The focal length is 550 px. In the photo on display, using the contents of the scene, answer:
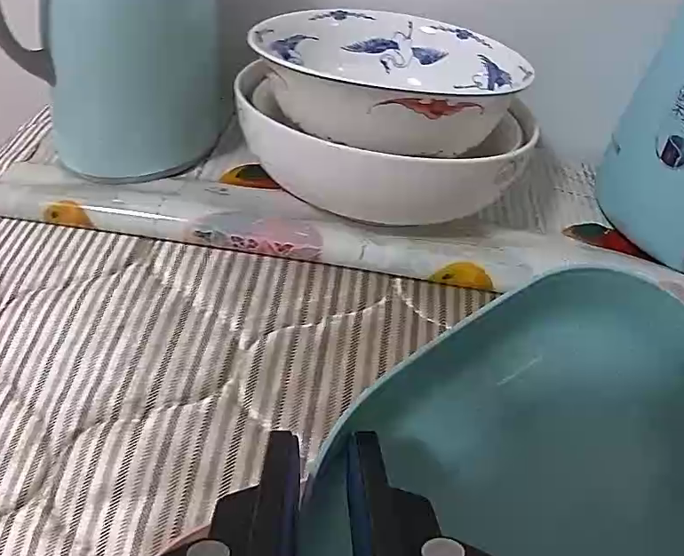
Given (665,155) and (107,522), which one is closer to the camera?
(107,522)

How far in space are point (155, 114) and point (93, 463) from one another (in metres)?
0.225

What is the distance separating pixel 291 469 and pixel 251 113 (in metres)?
0.235

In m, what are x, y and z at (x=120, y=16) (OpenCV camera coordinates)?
(-0.132, -0.161, 0.285)

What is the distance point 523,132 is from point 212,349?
0.774ft

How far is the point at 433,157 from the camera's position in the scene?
29.6 cm

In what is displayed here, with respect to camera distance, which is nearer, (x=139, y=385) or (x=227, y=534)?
(x=227, y=534)

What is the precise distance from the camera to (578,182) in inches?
16.96

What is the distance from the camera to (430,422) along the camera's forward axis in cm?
13.7

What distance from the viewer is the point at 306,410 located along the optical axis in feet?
0.859

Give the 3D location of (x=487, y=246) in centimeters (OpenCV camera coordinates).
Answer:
(8.8, -2.0, 32.3)

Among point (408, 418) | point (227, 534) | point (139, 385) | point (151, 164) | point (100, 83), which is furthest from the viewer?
point (151, 164)

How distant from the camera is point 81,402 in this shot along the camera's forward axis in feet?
0.815

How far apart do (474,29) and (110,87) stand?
0.281 m

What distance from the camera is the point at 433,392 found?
0.137 meters

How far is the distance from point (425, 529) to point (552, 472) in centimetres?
7.1

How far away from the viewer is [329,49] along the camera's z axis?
0.385m

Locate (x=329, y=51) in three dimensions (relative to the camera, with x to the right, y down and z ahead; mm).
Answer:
(-9, -171, 386)

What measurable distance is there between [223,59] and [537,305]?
37.2cm

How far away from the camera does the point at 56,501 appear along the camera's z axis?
0.212m

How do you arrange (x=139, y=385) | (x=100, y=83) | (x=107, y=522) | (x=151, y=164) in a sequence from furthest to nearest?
1. (x=151, y=164)
2. (x=100, y=83)
3. (x=139, y=385)
4. (x=107, y=522)

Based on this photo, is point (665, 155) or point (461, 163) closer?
point (461, 163)

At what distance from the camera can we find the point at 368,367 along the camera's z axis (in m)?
0.283
